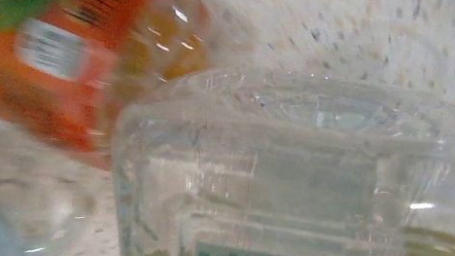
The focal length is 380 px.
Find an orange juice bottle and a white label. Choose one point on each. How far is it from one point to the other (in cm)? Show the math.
Orange juice bottle: at (78, 28), depth ~ 8.8 cm
White label: at (52, 50), depth ~ 8.9 cm
Difference in the image plane ~ 0.8 cm
Depth difference = 8.9 - 8.8 = 0.1 cm
Straight-line distance = sqrt(difference in the image plane**2 + depth difference**2) = sqrt(0.8**2 + 0.1**2) = 0.8 cm
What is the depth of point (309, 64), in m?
0.143
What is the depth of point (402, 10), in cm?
13.5
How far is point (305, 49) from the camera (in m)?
0.142
